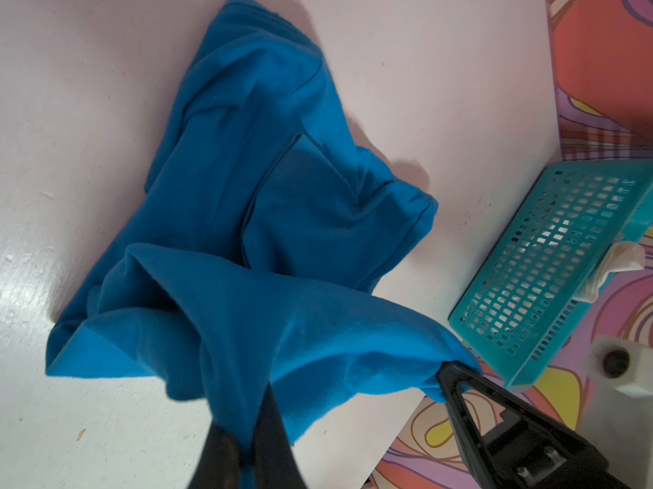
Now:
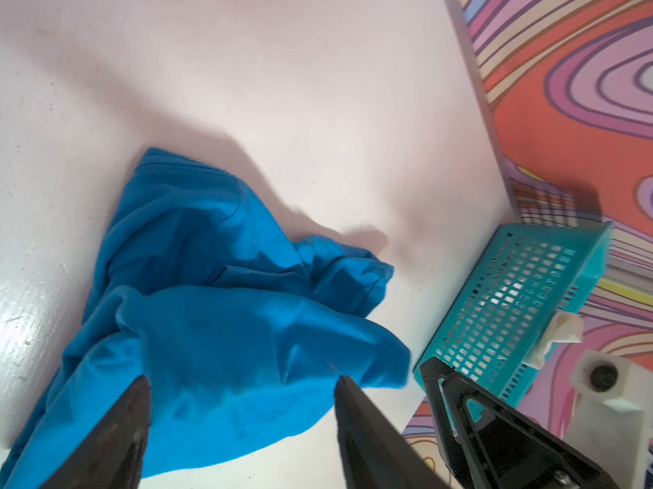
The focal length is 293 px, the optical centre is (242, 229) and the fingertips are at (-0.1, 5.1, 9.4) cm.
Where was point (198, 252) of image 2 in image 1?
[270, 120]
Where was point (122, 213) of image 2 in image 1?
[209, 47]
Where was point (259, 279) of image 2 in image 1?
[324, 167]
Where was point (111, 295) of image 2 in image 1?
[183, 144]
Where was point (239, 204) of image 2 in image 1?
[318, 70]
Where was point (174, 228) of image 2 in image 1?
[256, 79]
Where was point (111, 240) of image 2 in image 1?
[193, 78]
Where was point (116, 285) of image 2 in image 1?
[190, 134]
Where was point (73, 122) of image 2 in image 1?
out of view
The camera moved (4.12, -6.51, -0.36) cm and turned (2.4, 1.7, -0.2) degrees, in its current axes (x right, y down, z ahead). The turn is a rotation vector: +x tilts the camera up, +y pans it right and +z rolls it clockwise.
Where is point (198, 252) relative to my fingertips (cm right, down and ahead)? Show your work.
In image 1: (270, 120)
Lens distortion: small
With the camera's turn undone = (270, 120) rotated by (-2.4, -1.7, 0.2) degrees = (261, 134)
Shift in y = 134 - 252 = -118 px
Pixels from centre = 134 - 229 = -95 px
Depth = (focal length * move down - pixels from centre * move ahead) / shift = (293 * (-6.51) - (-95) * (-0.36)) / (-118) = (-1907.43 - 34.2) / (-118) = -1941.63 / (-118) = 16.5 cm
Right of the camera = (x - centre x) * depth / focal length = (198 - 242) * 16.5 / 293 = -2.5 cm
Down from the camera = (y - centre y) * depth / focal length = (252 - 229) * 16.5 / 293 = 1.3 cm
From the fingertips = (right, down, depth) - fingertips = (-2.5, 1.3, 16.5) - (-0.1, 5.1, 9.4) = (-2.4, -3.8, 7.1) cm
Is that point where the fingertips would close? no
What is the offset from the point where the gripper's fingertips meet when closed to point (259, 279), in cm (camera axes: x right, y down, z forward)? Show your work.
In image 1: (324, 167)
Lens distortion: small
With the camera's turn undone = (324, 167) rotated by (-2.4, -1.7, 0.2) degrees = (314, 180)
Shift in y = 180 - 279 = -99 px
Pixels from centre = 180 - 229 = -49 px
Depth = (focal length * move down - pixels from centre * move ahead) / shift = (293 * (-6.51) - (-49) * (-0.36)) / (-99) = (-1907.43 - 17.64) / (-99) = -1925.07 / (-99) = 19.4 cm
Right of the camera ≈ 1.1 cm
Down from the camera ≈ 3.1 cm
From the fingertips = (right, down, depth) - fingertips = (1.1, 3.1, 19.4) - (-0.1, 5.1, 9.4) = (1.2, -2.0, 10.0) cm
Is that point where the fingertips would close? no
